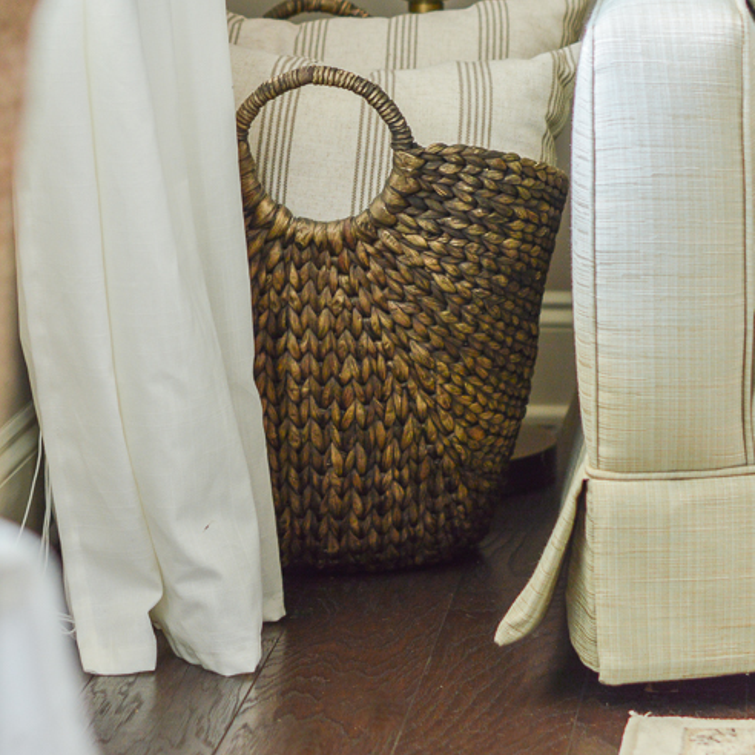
Input: What distance separates the cream pillow with brown stripe at (425, 34) from the camera, in m?
Output: About 2.37 metres.
Input: What distance separates the woven seagrass basket at (396, 342) from the camera, in m?
Output: About 2.12 metres.
Input: What distance separates the white curtain panel from the camera, in m?
Output: About 2.00 metres.
